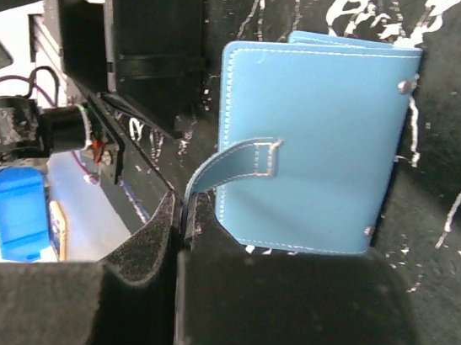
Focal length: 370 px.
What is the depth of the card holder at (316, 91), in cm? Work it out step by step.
Real size ≈ 8.3 cm
Opposite edges: (220, 116), (392, 163)
Size in pixels = √((392 − 220)² + (163 − 116)²) = 178 px
Distance = focal length × real size / size in pixels = 370 × 8.3 / 178 = 17.3 cm
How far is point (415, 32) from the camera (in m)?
0.16
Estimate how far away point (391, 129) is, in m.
0.16
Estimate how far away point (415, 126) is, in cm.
16.7
